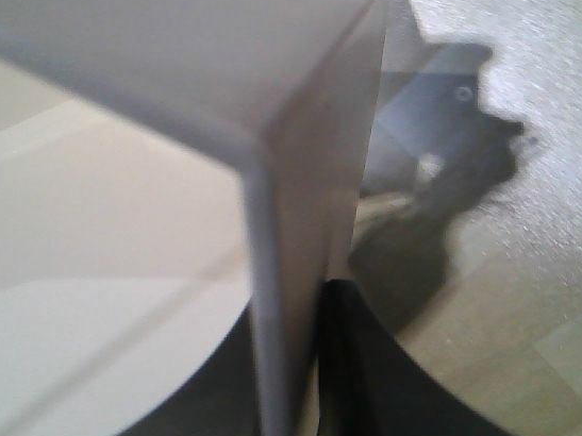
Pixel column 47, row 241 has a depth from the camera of 32.1 centimeters.
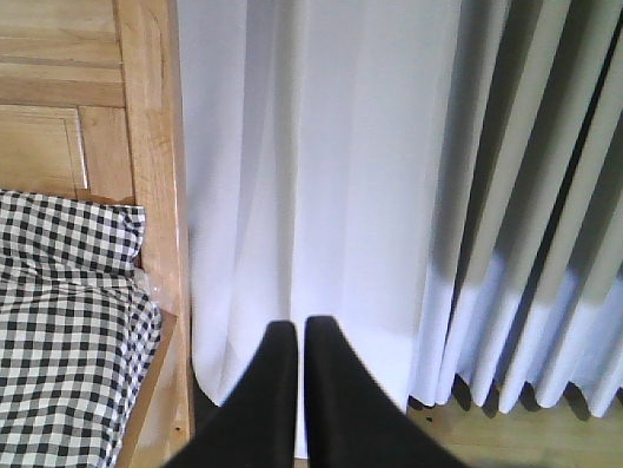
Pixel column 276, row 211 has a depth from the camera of 93.7 centimeters.
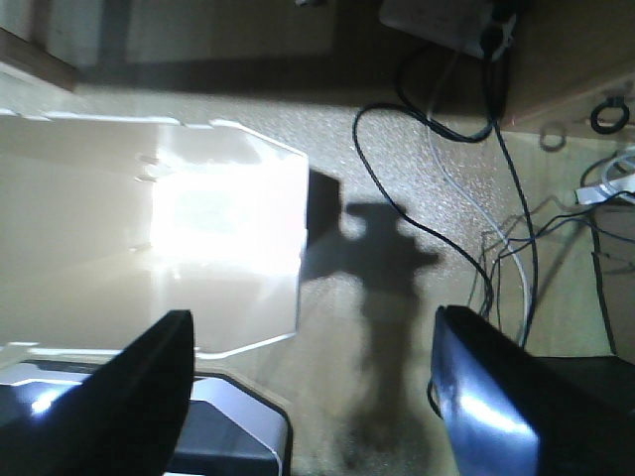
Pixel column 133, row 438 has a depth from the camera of 7.9 centimeters.
